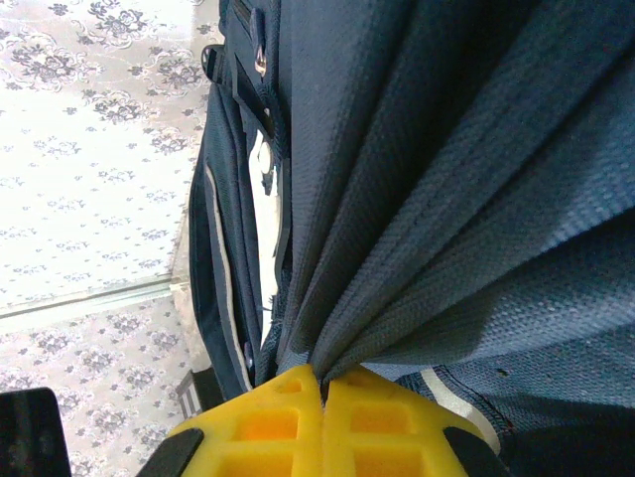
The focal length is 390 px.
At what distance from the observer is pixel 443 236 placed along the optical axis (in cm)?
6.3

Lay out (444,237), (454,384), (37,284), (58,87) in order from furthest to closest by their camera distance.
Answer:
(37,284)
(58,87)
(454,384)
(444,237)

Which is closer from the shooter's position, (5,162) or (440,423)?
(440,423)

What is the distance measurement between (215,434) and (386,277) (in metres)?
0.038

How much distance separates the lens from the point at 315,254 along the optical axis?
83 millimetres

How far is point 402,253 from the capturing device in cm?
6.6

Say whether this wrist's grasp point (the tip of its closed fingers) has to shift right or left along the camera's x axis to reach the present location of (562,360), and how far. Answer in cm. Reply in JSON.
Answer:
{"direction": "right", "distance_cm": 5.4}

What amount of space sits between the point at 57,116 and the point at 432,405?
50.0cm

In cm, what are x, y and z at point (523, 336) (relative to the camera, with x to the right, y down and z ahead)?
(3.6, 1.8, 6.9)

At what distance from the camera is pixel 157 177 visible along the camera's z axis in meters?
0.579

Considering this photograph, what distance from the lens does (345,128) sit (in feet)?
0.220

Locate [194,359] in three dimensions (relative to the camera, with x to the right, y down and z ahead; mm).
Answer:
(-243, 235, 753)

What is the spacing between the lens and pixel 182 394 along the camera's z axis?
700 mm

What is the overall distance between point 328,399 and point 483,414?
0.217 feet

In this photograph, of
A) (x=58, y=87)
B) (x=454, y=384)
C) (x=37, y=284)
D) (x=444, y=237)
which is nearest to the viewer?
(x=444, y=237)

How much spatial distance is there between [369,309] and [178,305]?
0.795 metres

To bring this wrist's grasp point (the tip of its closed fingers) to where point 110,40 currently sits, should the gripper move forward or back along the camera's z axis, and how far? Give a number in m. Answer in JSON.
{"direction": "forward", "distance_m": 0.285}

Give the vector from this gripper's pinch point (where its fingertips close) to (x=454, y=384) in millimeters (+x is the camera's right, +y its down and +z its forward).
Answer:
(39, 8, 21)

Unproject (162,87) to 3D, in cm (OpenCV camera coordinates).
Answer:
(-18.4, -17.5, 44.9)

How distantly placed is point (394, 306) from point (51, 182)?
57.0cm

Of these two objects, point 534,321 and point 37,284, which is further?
point 37,284

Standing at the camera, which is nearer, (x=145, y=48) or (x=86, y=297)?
(x=145, y=48)

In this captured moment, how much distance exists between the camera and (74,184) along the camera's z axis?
20.49 inches

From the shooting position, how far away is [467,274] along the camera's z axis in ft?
0.209

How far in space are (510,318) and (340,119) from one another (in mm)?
46

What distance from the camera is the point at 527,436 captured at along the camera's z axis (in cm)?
10.8

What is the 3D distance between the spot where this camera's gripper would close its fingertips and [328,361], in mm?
15
